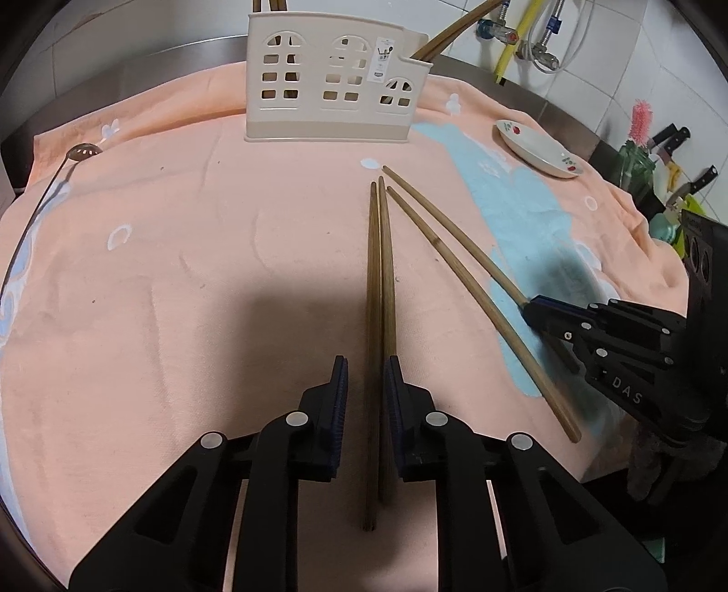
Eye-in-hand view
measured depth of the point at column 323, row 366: 13.0 centimeters
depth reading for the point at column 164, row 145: 21.9 centimeters
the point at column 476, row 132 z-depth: 40.1 centimeters
